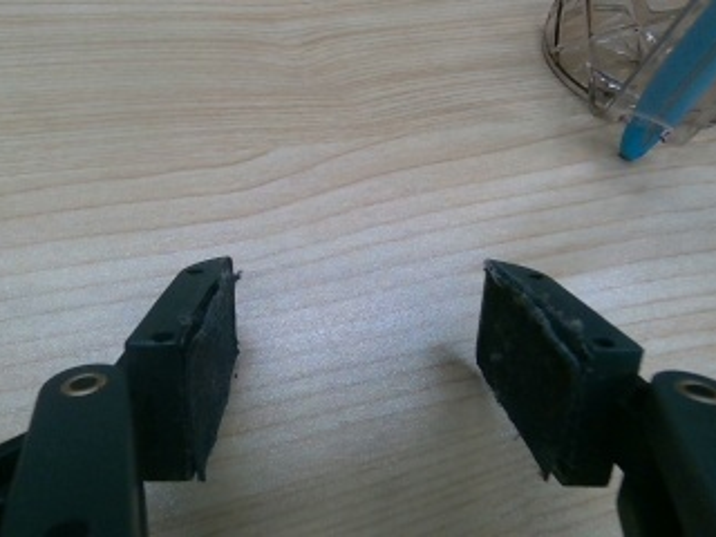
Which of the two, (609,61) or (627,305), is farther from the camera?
(609,61)

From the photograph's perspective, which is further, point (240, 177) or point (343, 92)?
point (343, 92)

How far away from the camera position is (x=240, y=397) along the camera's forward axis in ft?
0.329

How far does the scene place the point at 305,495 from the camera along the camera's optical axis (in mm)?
93

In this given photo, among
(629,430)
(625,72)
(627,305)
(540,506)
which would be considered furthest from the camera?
(625,72)

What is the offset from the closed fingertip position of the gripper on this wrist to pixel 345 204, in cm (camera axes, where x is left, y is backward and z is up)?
(0.2, -1.7, 2.5)

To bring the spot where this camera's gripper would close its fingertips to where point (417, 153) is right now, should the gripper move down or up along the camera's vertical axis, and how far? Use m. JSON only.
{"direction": "up", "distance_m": 0.041}

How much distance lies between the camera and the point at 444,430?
104mm

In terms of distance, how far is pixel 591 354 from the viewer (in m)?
0.068

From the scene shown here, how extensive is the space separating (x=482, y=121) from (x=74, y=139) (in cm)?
12.2

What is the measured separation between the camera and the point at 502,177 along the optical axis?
5.68 inches

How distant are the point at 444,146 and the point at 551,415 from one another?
0.094 m

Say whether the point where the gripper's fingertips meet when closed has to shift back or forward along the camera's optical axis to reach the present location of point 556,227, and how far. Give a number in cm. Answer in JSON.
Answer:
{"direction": "forward", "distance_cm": 2.3}

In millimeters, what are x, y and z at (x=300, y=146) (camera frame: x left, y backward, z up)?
(17, -140, 35)

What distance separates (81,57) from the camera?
148 millimetres

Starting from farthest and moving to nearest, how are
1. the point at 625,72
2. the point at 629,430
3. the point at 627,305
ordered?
the point at 625,72 → the point at 627,305 → the point at 629,430

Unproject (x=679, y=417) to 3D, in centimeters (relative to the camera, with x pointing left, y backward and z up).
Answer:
(-3.8, -6.2, -1.8)

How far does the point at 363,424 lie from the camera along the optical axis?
0.102m

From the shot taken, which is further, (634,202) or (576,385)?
(634,202)

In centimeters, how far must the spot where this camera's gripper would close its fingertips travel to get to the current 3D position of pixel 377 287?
0.9

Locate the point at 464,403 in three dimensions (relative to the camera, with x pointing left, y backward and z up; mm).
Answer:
(-23, -107, -29)

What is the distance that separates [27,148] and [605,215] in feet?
0.532

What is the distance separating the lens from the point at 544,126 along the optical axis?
15.9 centimetres

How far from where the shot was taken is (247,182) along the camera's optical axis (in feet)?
0.428

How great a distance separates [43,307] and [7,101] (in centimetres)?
7.4

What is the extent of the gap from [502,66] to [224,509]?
0.161m
